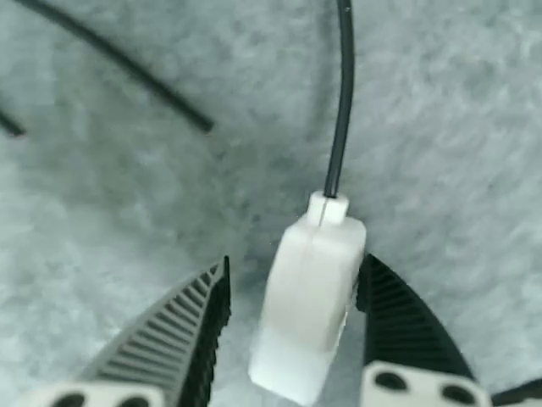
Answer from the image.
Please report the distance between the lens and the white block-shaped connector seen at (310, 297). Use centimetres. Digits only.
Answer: 10.5
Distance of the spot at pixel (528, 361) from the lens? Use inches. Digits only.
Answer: 5.4
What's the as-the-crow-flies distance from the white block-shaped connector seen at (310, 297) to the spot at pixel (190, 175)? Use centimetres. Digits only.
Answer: 5.2
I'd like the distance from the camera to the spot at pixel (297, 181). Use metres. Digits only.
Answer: 0.119
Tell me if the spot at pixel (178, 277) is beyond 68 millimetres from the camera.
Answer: yes
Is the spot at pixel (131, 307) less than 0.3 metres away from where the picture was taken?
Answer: yes
